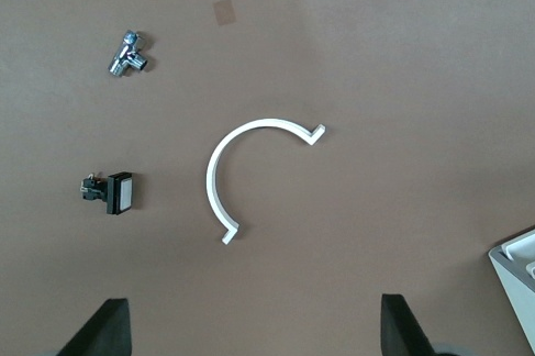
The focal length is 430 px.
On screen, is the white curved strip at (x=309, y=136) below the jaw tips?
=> No.
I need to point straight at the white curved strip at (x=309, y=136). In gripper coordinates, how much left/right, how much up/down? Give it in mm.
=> 41 mm to the right / 38 mm up.
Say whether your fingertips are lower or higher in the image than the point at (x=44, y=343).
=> Higher.
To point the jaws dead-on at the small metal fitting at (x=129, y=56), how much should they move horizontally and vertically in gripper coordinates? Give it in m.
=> 0.185 m to the left / 0.139 m up.
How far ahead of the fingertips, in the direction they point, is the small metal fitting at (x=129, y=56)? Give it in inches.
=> Approximately 15.0 in.
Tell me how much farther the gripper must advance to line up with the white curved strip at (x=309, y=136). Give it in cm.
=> Approximately 38.1 cm.
